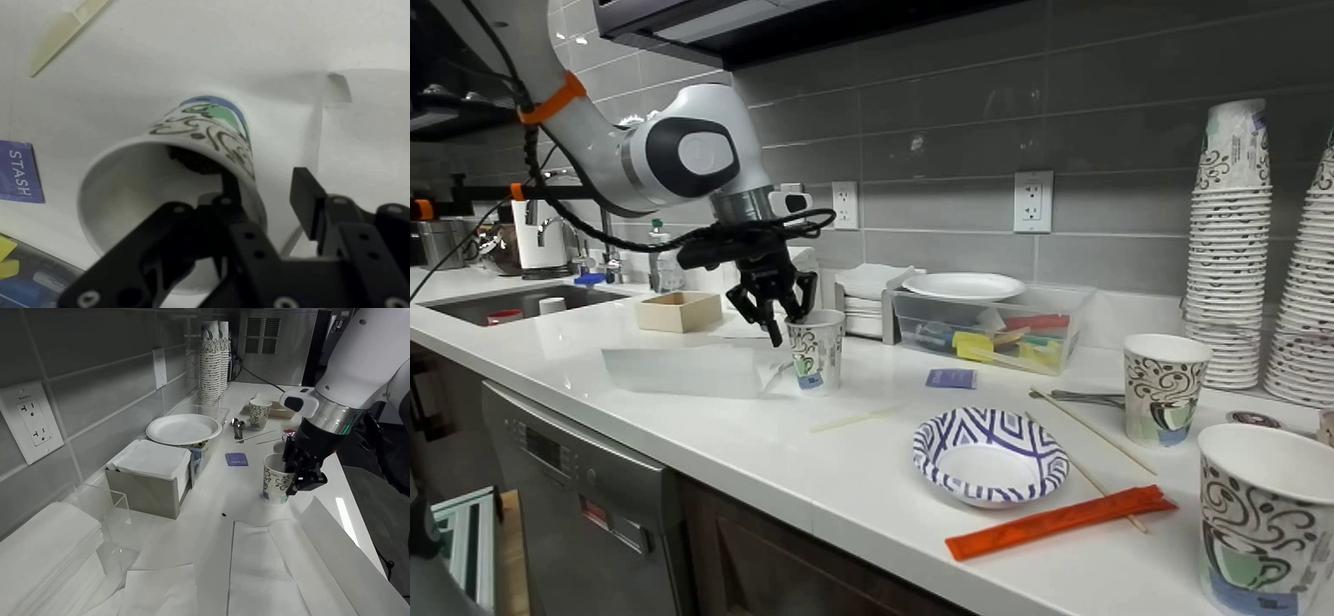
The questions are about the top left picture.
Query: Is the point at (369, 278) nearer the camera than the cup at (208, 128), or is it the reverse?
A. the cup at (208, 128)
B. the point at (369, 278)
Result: B.
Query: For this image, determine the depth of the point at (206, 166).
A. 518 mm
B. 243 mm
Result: B.
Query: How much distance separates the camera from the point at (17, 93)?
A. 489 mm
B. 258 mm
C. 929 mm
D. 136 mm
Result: B.
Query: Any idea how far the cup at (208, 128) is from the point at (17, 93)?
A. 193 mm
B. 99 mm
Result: A.
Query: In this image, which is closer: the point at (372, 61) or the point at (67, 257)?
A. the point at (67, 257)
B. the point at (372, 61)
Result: B.
